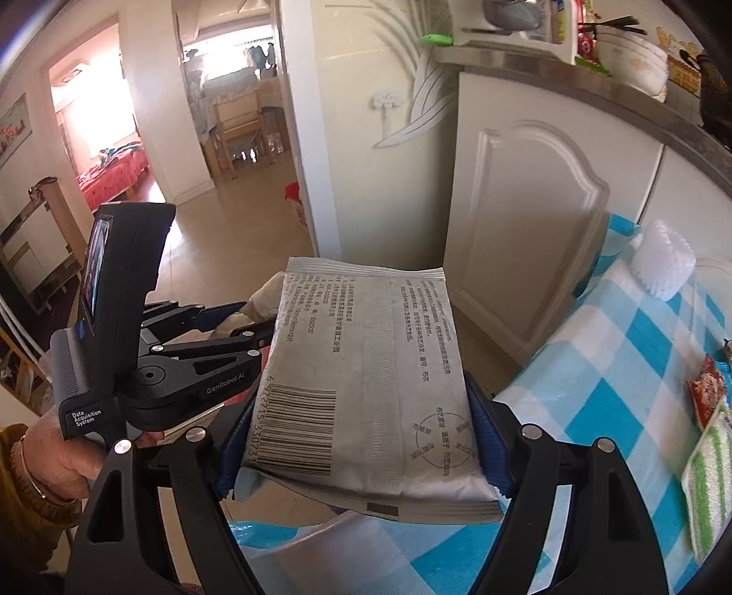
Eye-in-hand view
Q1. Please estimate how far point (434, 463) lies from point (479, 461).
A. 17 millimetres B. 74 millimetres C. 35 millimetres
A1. A

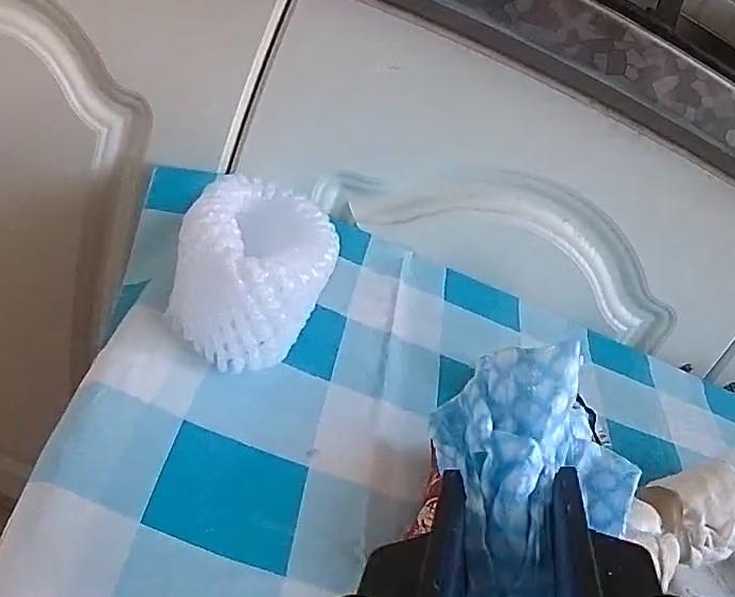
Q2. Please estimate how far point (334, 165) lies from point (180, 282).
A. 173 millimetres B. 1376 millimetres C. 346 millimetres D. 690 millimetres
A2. A

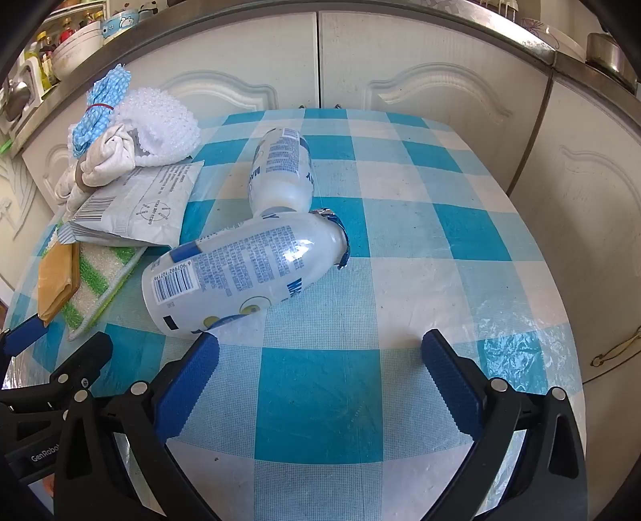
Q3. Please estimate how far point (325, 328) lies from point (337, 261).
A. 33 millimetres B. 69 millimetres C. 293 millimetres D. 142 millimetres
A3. A

